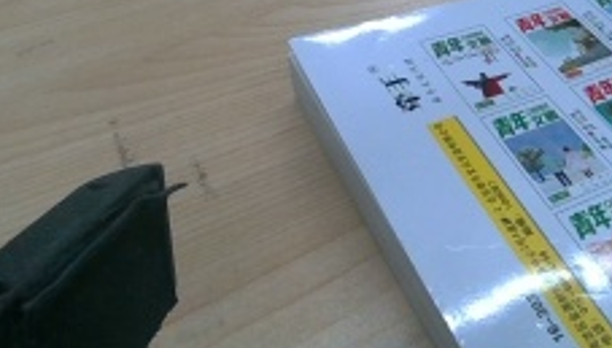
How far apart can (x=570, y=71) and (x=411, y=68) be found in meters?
0.050

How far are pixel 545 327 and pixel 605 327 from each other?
0.044 ft

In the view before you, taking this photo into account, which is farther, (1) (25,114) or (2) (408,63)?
(1) (25,114)

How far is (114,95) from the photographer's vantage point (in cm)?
21.5

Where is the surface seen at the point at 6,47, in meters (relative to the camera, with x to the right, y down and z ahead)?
(-0.115, -0.049, 0.238)

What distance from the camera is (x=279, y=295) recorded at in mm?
161

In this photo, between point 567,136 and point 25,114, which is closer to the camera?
point 567,136

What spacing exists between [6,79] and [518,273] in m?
0.193

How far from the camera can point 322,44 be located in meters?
0.186

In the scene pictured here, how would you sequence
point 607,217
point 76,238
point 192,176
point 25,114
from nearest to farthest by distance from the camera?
1. point 76,238
2. point 607,217
3. point 192,176
4. point 25,114

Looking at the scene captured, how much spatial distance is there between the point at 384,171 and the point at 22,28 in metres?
0.170

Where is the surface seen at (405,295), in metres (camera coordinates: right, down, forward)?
(0.027, 0.032, 0.155)

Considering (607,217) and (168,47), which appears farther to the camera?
(168,47)

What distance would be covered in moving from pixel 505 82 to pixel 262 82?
0.281 ft

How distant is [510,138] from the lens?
0.525 ft

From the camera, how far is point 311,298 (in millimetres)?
160

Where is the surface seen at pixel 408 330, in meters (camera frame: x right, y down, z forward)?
(0.027, 0.040, 0.151)

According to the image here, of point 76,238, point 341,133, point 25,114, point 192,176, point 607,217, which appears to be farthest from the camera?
point 25,114

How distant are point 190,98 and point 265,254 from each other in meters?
0.071

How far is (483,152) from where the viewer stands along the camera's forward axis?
6.22 inches

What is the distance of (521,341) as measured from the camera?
0.412 ft

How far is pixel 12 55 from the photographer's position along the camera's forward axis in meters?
0.234

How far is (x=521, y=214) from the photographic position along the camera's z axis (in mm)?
145
